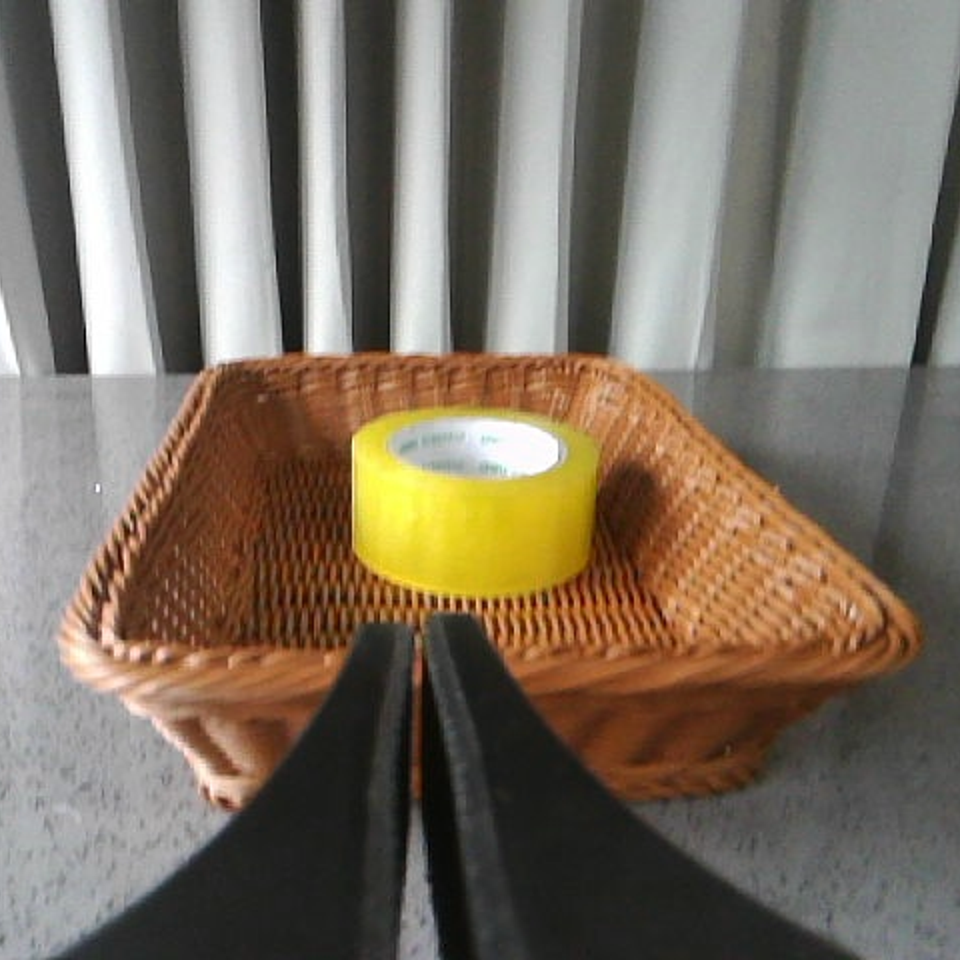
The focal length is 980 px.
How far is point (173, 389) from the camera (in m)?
0.734
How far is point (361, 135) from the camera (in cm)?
75.4
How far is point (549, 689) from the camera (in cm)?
26.2
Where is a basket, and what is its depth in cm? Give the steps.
Pixel: (133, 581)
Opposite edges: (81, 585), (867, 569)
Size in pixels = √((867 − 81)² + (585 − 569)²) = 786 px
Real size ≈ 24.9 cm
Distance from the camera = focal length × real size ÷ size in pixels = 980 × 24.9 ÷ 786 = 31.0 cm
